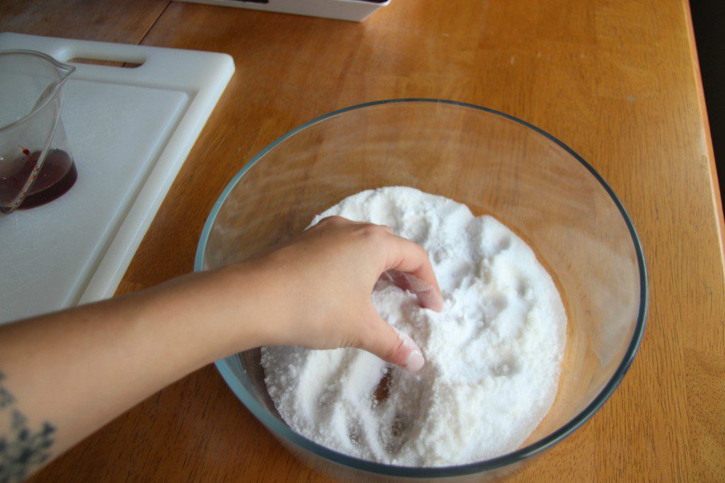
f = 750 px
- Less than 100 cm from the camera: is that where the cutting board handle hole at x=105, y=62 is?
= Yes.
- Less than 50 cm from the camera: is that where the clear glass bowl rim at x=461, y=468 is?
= Yes.
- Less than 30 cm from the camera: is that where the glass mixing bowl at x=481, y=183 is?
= No.
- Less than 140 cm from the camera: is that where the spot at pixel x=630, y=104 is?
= Yes.
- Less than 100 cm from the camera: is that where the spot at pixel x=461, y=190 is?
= Yes.
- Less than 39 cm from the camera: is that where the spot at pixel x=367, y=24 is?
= No.
